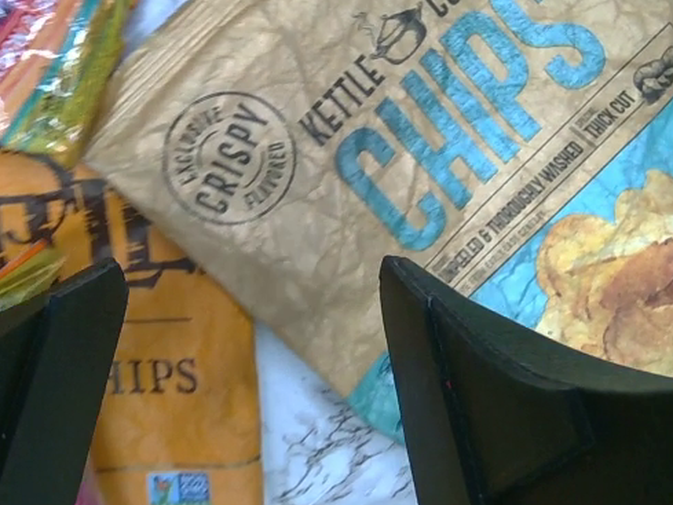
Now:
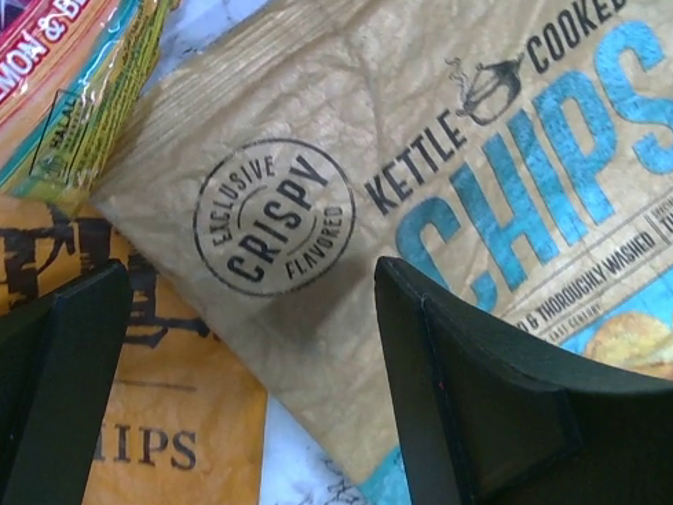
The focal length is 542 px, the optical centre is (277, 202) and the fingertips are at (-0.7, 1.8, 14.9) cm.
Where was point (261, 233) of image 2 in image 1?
[219, 170]
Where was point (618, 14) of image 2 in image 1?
out of view
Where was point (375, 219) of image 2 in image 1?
[313, 150]
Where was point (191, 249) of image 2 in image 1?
[165, 189]
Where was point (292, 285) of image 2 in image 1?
[253, 214]
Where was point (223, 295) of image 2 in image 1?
[196, 226]
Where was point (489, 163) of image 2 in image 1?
[410, 95]
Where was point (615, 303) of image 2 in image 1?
[558, 208]
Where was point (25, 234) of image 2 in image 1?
[40, 198]
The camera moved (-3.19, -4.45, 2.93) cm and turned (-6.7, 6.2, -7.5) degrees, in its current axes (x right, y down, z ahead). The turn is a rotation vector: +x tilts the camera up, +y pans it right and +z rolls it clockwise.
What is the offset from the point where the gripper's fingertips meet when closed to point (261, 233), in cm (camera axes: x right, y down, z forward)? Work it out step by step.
Same point in image 1: (219, 170)
Lens distortion: small
With the camera's turn undone = (219, 170) rotated by (6.7, -6.2, 7.5) degrees = (167, 93)
Disparity in y = 93 - 233 = -140 px
Pixels from centre = 93 - 202 = -109 px
Depth = (focal length × move down - pixels from centre × move ahead) / disparity = (542 × (-4.45) - (-109) × 2.93) / (-140) = (-2411.9 - (-319.37)) / (-140) = -2092.53 / (-140) = 14.9 cm
Right of the camera = (x - centre x) × depth / focal length = (261 - 277) × 14.9 / 542 = -0.4 cm
Down from the camera = (y - centre y) × depth / focal length = (233 - 202) × 14.9 / 542 = 0.9 cm
From the fingertips = (right, down, depth) - fingertips = (-0.4, 0.9, 14.9) - (-0.7, 1.8, 14.9) = (0.3, -0.9, 0.0) cm
Between the fingers? maybe
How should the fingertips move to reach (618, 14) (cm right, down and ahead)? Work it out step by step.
Same point in image 1: out of view, so can't triangulate
Estimated depth ≈ 16.9 cm
Right of the camera ≈ 10.8 cm
Down from the camera ≈ -6.0 cm
From the fingertips = (right, down, depth) - fingertips = (10.8, -6.0, 16.9) - (-0.7, 1.8, 14.9) = (11.5, -7.8, 2.0) cm
Between the fingers? no
